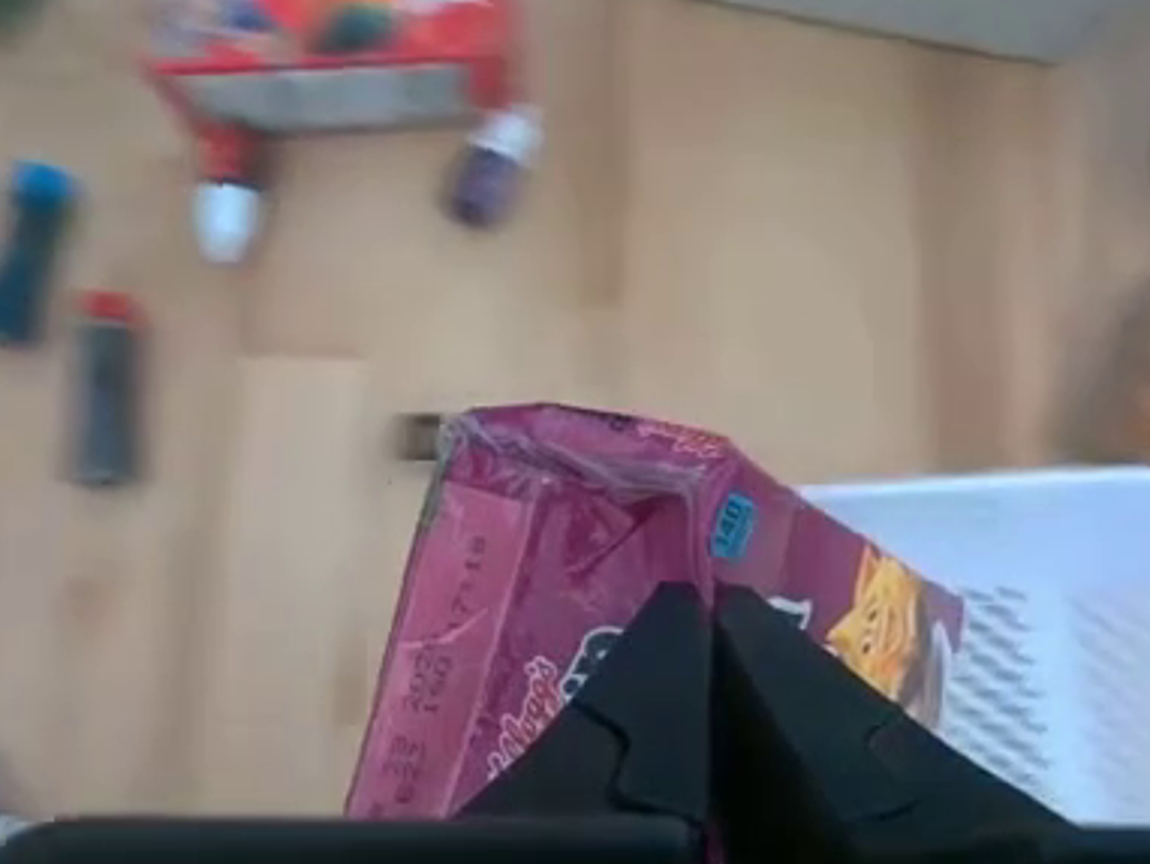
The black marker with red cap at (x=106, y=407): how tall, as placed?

0.015m

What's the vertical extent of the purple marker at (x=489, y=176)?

0.017m

